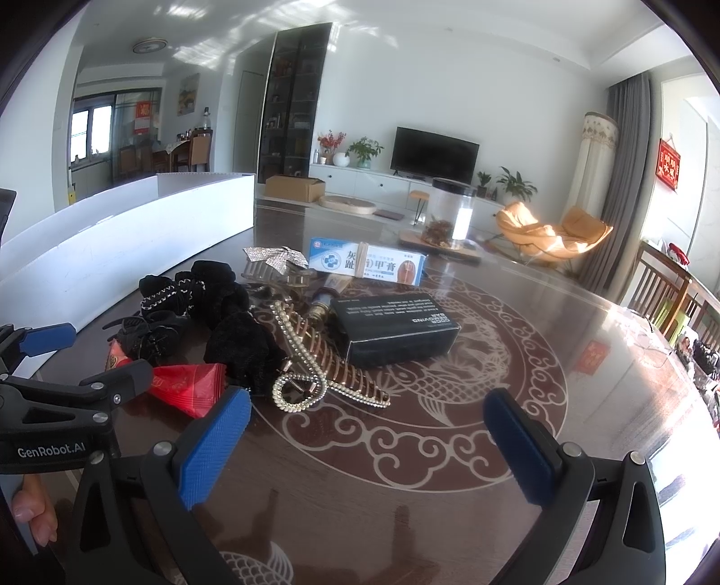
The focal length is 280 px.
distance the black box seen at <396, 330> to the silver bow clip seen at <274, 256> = 5.3 inches
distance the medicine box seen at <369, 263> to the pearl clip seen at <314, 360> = 8.0 inches
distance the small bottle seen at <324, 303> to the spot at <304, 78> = 138.4 inches
